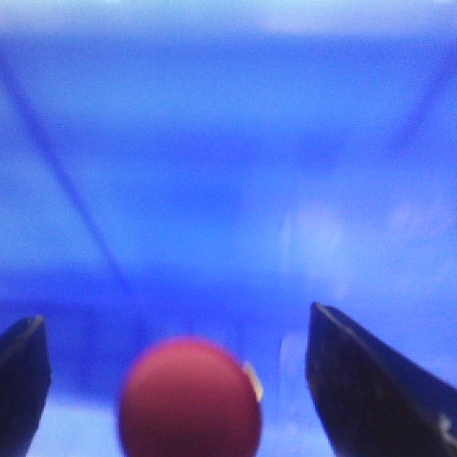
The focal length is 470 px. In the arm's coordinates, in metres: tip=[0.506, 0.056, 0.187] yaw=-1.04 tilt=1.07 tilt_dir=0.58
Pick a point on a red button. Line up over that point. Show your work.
Red button: pixel (190, 399)
Going straight down, the gripper lands at: (183, 373)
Gap right in the picture ≈ 0.002 m
Gap up in the picture ≈ -0.007 m
Picture right, in the arm's axes = (cos(yaw), sin(yaw)) = (cos(-1.04), sin(-1.04)) = (0.506, -0.862)
Picture up, in the arm's axes = (-sin(yaw), cos(yaw)) = (0.862, 0.506)
Move = gap right × picture right + gap up × picture up = 0.002 × (0.506, -0.862) + (-0.007) × (0.862, 0.506) = (-0.005, -0.005) m
Goal = tip + move = (0.506, 0.056) + (-0.005, -0.005) = (0.501, 0.051) m
Distance to move = √((-0.005)² + (-0.005)²) = 0.007 m
Lined up before the move (within 0.02 m)? 0.007 < 0.02, so yes
